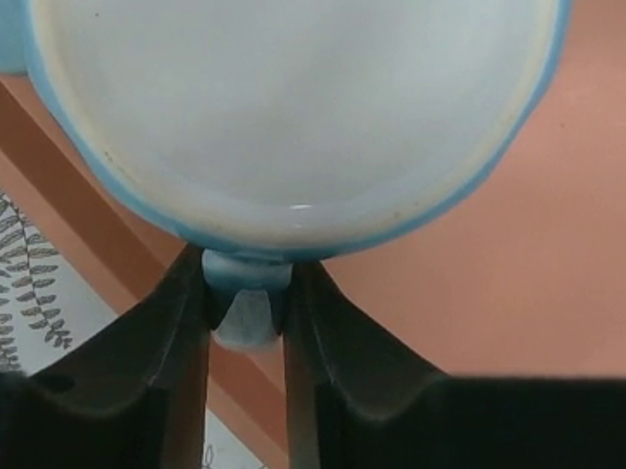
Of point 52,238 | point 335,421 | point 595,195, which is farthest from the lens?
point 595,195

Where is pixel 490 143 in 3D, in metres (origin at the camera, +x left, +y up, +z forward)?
(-0.025, 0.013, 0.098)

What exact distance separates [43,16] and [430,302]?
14.9 centimetres

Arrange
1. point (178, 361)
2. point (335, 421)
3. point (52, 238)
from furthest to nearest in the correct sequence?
point (52, 238) → point (178, 361) → point (335, 421)

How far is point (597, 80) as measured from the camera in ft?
0.613

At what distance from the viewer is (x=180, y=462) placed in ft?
0.235

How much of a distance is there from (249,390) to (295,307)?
0.093 meters

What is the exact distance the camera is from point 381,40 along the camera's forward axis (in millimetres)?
91

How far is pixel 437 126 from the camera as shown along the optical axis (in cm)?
9.6

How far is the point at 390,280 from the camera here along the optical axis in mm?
204

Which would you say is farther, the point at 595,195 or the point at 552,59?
the point at 595,195

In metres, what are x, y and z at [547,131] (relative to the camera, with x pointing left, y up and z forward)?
(-0.065, 0.029, 0.191)

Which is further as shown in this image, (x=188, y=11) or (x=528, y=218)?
(x=528, y=218)

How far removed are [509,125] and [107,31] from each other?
0.189 feet

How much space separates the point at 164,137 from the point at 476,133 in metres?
0.044

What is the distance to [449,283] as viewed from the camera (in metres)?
0.206

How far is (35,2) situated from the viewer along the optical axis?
8.5cm

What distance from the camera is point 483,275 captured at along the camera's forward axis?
206mm

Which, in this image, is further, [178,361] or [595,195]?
[595,195]

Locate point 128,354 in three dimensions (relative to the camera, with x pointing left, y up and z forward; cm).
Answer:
(2.4, -1.5, 8.7)

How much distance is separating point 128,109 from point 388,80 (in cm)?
3.6

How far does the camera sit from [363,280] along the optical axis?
0.666ft
